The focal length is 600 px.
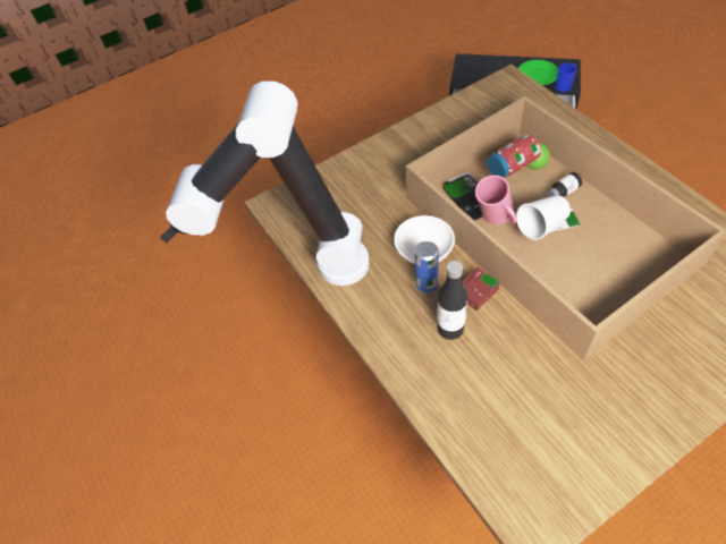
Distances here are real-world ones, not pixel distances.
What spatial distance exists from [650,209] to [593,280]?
229 millimetres

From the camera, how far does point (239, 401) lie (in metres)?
2.211

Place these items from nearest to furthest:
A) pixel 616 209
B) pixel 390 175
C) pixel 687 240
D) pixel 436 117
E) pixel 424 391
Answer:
1. pixel 424 391
2. pixel 687 240
3. pixel 616 209
4. pixel 390 175
5. pixel 436 117

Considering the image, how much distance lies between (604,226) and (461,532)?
105.8 centimetres

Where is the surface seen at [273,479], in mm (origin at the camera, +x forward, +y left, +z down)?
(2033, 301, 703)

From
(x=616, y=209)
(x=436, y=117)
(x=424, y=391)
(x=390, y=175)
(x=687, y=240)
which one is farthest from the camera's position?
(x=436, y=117)

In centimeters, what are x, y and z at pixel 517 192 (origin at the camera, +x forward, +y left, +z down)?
(155.5, -40.0, -20.7)

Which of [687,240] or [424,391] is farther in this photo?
[687,240]

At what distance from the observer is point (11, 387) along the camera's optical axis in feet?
7.632

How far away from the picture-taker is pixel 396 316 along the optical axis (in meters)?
1.369

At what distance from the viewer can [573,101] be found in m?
2.379

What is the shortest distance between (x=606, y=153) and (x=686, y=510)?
119.0 cm

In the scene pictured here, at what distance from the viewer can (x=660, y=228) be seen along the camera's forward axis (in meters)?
1.427

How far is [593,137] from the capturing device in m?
1.652

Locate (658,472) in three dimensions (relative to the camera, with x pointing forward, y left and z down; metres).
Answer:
(1.125, -0.552, 0.374)

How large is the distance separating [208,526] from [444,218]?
129.3 cm

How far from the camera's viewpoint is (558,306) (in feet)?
4.054

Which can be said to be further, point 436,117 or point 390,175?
point 436,117

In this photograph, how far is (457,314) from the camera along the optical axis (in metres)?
1.239

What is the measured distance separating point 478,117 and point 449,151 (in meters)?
0.271

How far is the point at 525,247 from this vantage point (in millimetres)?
1449

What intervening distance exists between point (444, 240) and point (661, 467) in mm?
665

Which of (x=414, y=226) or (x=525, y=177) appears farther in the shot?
(x=525, y=177)
